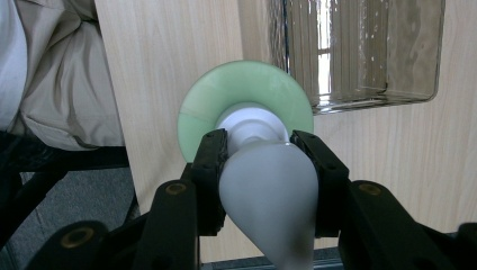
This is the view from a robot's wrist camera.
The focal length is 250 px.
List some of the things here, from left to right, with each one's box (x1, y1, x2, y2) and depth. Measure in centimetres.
black chair: [0, 132, 129, 249], 41.2 cm
clear plastic container: [270, 0, 444, 114], 30.7 cm

